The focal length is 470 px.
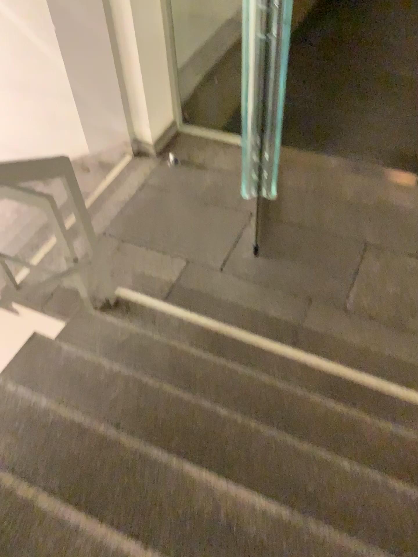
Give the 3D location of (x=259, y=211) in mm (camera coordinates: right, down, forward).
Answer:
(332, -401, 3027)

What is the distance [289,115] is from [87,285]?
8.32 ft

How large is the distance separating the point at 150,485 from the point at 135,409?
0.38 metres

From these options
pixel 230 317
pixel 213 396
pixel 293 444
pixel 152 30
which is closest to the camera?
pixel 293 444

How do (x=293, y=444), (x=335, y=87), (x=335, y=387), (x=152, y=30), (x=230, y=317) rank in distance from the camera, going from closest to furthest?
(x=293, y=444) < (x=335, y=387) < (x=230, y=317) < (x=152, y=30) < (x=335, y=87)

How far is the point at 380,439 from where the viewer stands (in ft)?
6.15

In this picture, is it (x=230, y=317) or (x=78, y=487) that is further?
(x=230, y=317)

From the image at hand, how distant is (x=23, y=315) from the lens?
3338mm

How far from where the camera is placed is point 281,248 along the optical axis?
2994 mm

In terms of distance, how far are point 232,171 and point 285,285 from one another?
115 cm

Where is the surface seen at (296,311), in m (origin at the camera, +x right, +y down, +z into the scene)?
(0.51, 0.22, 2.67)

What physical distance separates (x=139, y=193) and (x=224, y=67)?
201 centimetres

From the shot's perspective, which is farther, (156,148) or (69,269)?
(156,148)

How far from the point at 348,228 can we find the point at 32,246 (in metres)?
2.30

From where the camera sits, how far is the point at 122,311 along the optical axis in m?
2.56

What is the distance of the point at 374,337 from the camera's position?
2516 millimetres

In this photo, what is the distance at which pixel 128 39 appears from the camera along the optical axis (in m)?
3.07

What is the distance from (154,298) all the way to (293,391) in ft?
3.34

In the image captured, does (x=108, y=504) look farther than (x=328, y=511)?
No

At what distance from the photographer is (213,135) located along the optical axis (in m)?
3.86

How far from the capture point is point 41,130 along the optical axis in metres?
4.11

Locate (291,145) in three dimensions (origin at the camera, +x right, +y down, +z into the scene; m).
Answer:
(0.67, -1.02, 3.72)

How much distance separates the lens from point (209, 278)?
2.86m
